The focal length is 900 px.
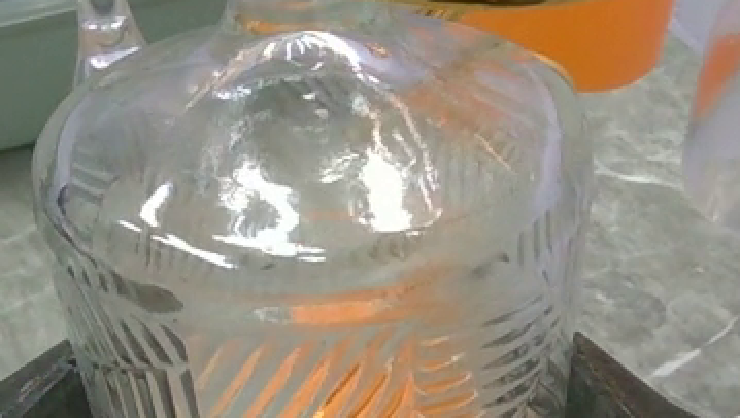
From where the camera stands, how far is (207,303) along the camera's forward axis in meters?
0.09

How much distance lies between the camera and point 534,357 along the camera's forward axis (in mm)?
105

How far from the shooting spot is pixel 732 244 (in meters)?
0.51

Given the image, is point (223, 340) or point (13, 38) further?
point (13, 38)

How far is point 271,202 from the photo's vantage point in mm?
88

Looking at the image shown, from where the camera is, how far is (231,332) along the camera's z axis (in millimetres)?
87

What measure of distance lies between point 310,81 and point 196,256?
22mm

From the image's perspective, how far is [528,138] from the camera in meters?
0.10

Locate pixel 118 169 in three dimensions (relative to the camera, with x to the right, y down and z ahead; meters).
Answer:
(-0.027, -0.004, 0.095)

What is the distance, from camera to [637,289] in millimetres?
488

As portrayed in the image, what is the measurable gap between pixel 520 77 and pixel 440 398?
0.04 metres

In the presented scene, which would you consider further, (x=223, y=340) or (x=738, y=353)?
(x=738, y=353)

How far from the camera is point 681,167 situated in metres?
0.56

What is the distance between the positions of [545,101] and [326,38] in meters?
0.03

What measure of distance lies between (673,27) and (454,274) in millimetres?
624

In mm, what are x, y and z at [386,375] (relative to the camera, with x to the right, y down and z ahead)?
(2, 17, 92)

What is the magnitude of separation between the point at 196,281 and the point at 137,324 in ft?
0.04

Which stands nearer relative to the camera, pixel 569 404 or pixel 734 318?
pixel 569 404

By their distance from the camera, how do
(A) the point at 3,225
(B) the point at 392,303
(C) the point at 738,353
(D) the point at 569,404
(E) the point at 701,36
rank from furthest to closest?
1. (E) the point at 701,36
2. (A) the point at 3,225
3. (C) the point at 738,353
4. (D) the point at 569,404
5. (B) the point at 392,303

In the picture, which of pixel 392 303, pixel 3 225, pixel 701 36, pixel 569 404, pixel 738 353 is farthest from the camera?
pixel 701 36

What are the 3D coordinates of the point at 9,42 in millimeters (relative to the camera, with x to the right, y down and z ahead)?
(-192, -89, 479)

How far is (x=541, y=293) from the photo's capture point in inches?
3.89

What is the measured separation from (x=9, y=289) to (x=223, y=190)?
432mm
